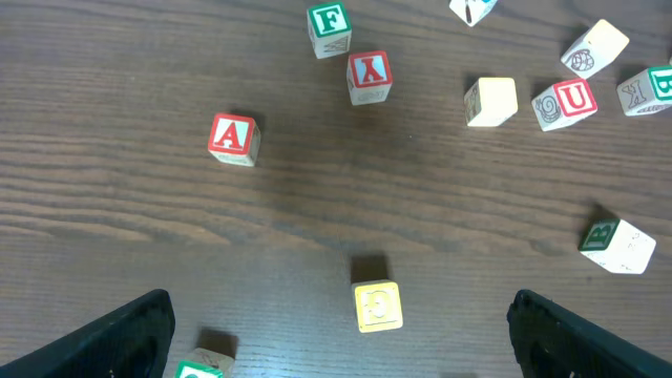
Which direction, right or left as seen in the image, should the block near (x=599, y=46) be nudged to get it farther from the yellow-faced cube near (x=376, y=294)?
right
If the frame were rotated by two half-turns, where would the yellow-faced cube near (x=376, y=294) sit relative to the block near (x=599, y=46), right or left?
left
